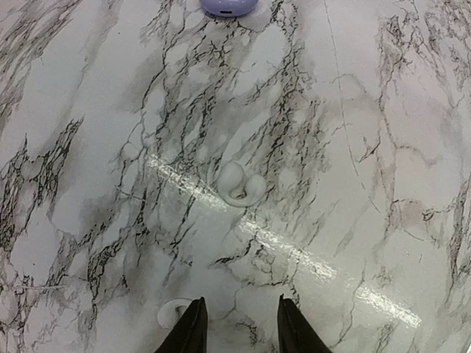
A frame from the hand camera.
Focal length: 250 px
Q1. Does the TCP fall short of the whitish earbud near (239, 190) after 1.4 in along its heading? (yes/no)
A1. Yes

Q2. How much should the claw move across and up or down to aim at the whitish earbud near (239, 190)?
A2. Getting the TCP in line with the whitish earbud near (239, 190) takes 0.1 in to the left and 0.9 in up.

